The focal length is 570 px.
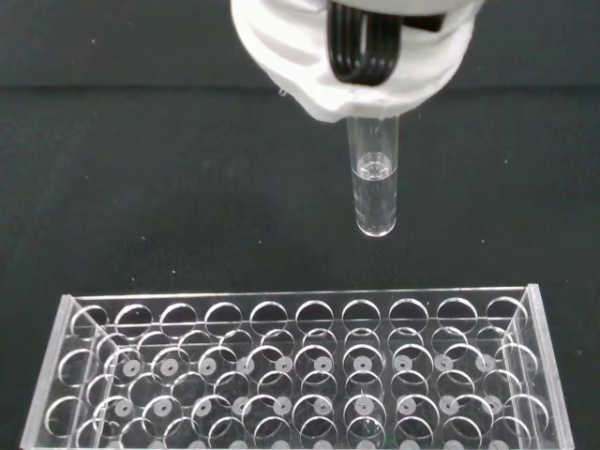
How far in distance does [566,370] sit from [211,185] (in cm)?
27.0

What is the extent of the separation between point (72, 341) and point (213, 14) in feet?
1.197

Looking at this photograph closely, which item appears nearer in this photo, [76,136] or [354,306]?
[354,306]

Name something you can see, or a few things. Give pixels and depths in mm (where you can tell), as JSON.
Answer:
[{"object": "rack", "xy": [301, 374], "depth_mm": 341}, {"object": "clear glass test tube", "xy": [375, 187]}]

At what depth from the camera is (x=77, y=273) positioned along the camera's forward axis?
40.1cm

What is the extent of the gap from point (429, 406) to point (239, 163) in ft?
0.748

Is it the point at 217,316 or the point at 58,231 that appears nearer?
the point at 217,316

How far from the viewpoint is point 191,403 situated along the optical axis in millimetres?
337

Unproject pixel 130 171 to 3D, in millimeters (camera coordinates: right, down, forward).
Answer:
(-135, -43, 451)

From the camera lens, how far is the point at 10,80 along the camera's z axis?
524mm

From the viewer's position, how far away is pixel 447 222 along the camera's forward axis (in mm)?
399

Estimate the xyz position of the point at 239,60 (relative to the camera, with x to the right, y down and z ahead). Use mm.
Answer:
(-56, -148, 514)

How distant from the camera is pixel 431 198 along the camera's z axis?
1.351 feet

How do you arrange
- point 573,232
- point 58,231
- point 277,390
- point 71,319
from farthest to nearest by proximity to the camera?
point 58,231 → point 573,232 → point 277,390 → point 71,319

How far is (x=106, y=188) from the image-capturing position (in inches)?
17.40

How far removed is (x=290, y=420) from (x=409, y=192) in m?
0.183

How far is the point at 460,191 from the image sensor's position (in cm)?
41.3

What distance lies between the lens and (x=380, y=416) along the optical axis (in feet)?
1.060
